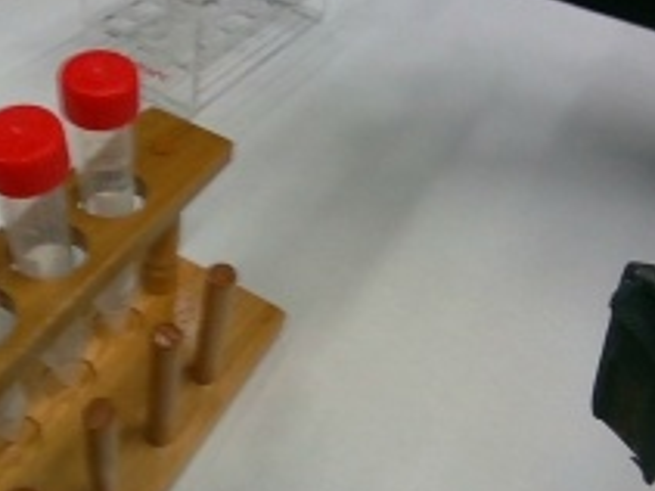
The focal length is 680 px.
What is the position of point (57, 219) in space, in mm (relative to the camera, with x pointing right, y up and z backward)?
(-67, 7, -159)

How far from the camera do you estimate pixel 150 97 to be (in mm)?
375

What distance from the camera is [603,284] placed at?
34.4 centimetres

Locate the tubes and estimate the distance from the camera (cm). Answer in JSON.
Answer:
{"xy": [20, 184], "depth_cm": 14.2}

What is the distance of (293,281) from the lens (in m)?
0.306

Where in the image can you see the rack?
(122, 402)

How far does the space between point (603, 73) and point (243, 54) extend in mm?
242

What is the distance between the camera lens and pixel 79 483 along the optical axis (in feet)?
0.674

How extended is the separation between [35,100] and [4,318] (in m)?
0.239

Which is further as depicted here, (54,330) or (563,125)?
(563,125)

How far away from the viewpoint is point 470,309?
1.039 feet

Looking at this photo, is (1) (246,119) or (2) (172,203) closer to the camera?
(2) (172,203)

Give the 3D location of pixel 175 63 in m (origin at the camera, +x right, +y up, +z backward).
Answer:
(-0.083, 0.099, -0.361)

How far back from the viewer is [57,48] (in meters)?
0.399

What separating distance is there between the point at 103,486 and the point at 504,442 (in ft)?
0.512

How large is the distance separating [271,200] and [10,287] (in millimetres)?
184

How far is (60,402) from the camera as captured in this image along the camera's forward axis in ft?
0.730

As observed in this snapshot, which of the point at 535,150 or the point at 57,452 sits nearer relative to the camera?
the point at 57,452

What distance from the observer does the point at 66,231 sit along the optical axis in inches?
6.63
